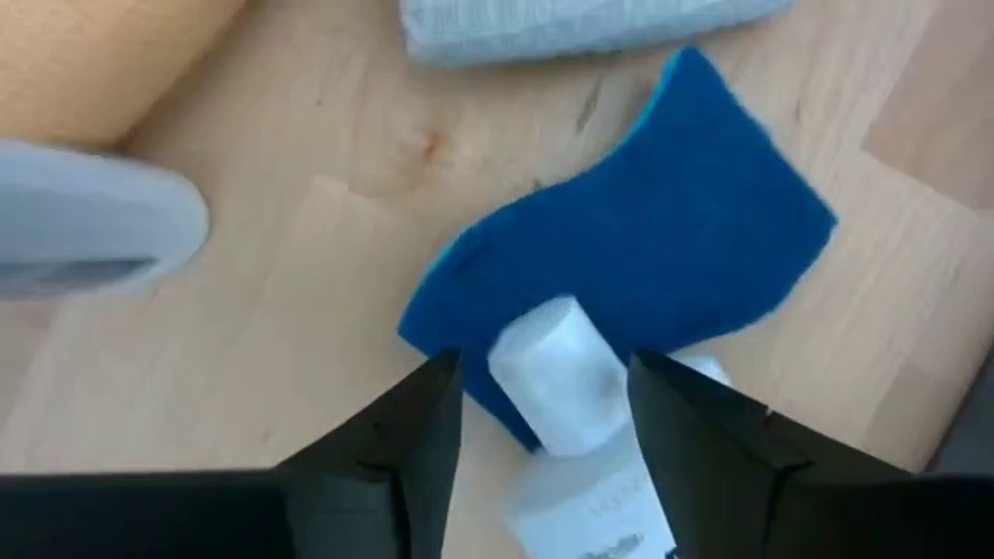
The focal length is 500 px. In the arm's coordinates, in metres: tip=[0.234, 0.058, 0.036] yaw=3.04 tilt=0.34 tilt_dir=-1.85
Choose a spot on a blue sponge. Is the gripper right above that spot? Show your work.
Blue sponge: at (653, 247)
Going straight down, the gripper lands at: (543, 362)
Error right in the image ~ 0.030 m
Error up in the image ~ 0.027 m
Image right, in the arm's axes = (cos(yaw), sin(yaw)) = (cos(3.04), sin(3.04)) = (-0.995, 0.101)
Image up, in the arm's axes = (-sin(yaw), cos(yaw)) = (-0.101, -0.995)
Move = error right * image right + error up * image up = 0.030 * (-0.995, 0.101) + 0.027 * (-0.101, -0.995) = (-0.033, -0.024) m
Goal = tip + move = (0.234, 0.058) + (-0.033, -0.024) = (0.201, 0.034) m
Length of the move = sqrt((-0.033)**2 + (-0.024)**2) = 0.041 m
Lined up (within 0.02 m)? 0.041 >= 0.02, so no
